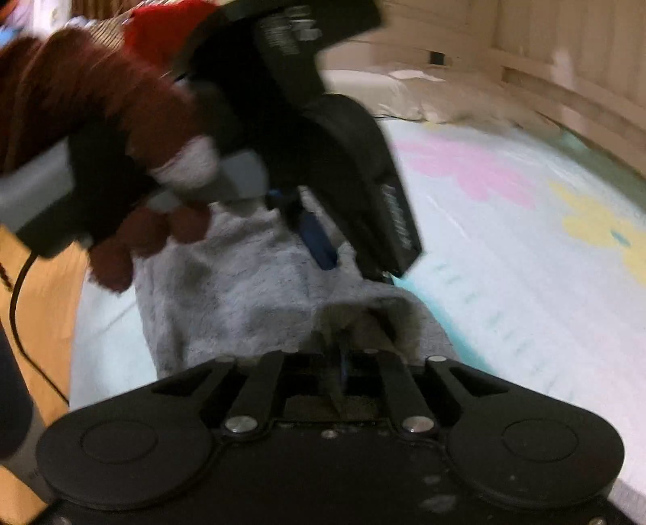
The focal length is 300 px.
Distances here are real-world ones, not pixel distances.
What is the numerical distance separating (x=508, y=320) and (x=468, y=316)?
0.039 metres

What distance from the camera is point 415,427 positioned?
54mm

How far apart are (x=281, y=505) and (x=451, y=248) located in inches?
11.05

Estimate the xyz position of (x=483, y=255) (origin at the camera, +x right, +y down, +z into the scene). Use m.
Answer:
(0.151, -0.010, 0.276)

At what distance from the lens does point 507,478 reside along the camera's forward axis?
36 mm

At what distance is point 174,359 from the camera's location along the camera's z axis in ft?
0.497

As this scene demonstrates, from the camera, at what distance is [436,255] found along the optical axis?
27.3 centimetres

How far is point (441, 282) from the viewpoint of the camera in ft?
0.804

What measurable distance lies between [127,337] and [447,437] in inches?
9.22

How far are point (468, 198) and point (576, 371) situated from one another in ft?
0.856

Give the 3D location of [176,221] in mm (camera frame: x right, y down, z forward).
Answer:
(-75, -21, 129)

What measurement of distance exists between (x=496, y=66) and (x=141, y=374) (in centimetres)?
142.0

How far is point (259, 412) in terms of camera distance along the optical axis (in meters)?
0.060

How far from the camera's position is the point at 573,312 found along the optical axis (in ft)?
0.715

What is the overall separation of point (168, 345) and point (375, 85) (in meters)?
0.650

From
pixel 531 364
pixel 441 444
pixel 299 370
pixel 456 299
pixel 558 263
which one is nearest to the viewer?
pixel 441 444

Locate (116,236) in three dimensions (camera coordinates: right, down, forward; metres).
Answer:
(-0.099, -0.014, 0.112)

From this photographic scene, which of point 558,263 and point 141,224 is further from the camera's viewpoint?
point 558,263

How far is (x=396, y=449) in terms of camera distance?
0.162ft

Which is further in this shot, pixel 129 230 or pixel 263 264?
pixel 263 264

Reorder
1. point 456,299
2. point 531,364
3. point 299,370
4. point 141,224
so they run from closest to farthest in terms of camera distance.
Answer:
point 299,370
point 141,224
point 531,364
point 456,299

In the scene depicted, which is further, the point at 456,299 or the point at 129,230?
the point at 456,299

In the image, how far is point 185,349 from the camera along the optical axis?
15.9 cm
